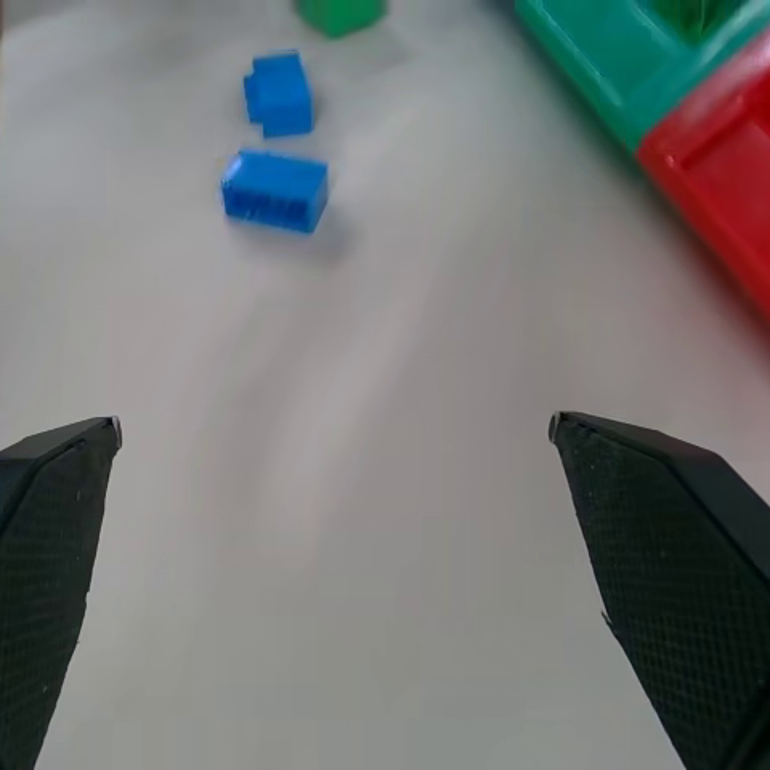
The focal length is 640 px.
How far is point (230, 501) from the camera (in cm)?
16.8
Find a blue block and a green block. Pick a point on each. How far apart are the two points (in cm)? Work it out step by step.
Blue block: pixel (276, 191), depth ≈ 21.2 cm
Green block: pixel (632, 55), depth ≈ 20.7 cm
Offset in the image plane ≈ 12.5 cm
Depth offset = 21.2 − 20.7 = 0.5 cm
Straight-line distance = √(offset in the image plane² + depth offset²) = √(12.5² + 0.5²) = 12.5 cm
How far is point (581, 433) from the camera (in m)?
0.10
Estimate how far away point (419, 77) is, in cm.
26.5
